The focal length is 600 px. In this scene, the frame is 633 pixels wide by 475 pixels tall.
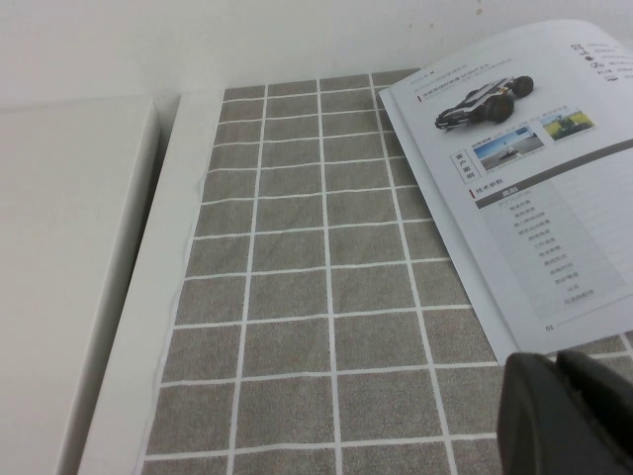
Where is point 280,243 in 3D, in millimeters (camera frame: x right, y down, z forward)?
(-20, -1, 367)

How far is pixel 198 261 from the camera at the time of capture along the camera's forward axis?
0.361 metres

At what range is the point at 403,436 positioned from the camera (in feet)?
0.842

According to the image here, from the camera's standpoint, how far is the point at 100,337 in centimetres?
32.8

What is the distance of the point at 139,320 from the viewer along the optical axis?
0.328 m

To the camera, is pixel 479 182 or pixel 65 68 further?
pixel 65 68

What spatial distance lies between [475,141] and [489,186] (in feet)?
0.154

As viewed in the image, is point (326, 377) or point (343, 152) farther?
point (343, 152)

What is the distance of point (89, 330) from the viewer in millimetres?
326

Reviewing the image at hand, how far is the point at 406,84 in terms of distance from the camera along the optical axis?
0.484 m

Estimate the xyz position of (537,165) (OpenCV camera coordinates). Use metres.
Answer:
(0.137, -0.049, 0.366)

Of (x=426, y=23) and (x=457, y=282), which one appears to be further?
(x=426, y=23)

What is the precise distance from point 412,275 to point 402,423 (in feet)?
0.316

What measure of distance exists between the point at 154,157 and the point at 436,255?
0.885 ft

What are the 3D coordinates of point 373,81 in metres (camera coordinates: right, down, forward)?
(0.054, -0.146, 0.532)

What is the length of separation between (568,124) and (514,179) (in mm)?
54

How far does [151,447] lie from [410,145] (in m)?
0.275

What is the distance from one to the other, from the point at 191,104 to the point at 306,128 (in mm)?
119

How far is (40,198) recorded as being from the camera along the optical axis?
433mm

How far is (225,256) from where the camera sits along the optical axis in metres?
0.362

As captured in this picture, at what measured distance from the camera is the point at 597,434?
0.081m
